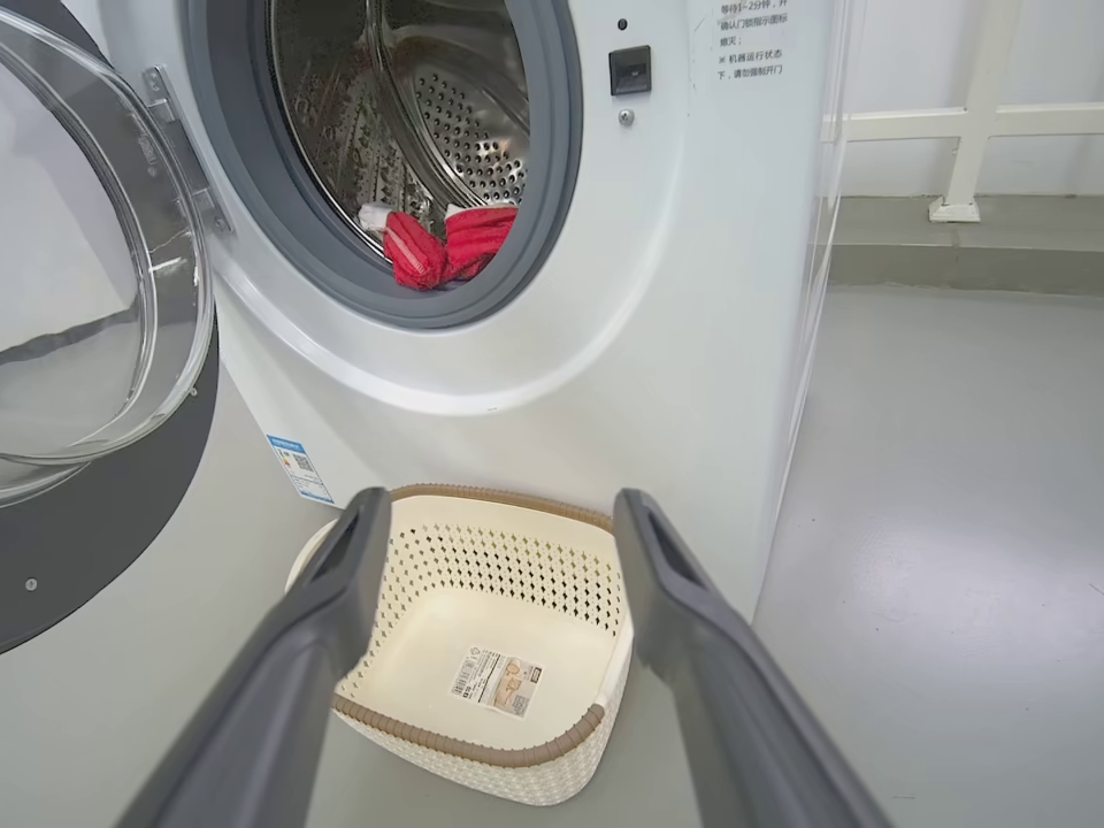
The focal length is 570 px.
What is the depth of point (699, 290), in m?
0.323
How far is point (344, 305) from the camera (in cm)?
51.5
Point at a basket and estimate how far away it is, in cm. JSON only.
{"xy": [501, 576], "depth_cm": 57.0}
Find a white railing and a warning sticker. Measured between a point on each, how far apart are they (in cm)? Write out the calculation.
White railing: pixel (982, 122), depth ~ 78.8 cm
Warning sticker: pixel (497, 680), depth ~ 50.7 cm
Gap in the image plane ~ 97.9 cm
Depth gap = 78.8 - 50.7 = 28.1 cm
Distance = sqrt(gap in the image plane**2 + depth gap**2) = sqrt(97.9**2 + 28.1**2) = 101.9 cm
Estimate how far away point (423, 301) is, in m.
0.463
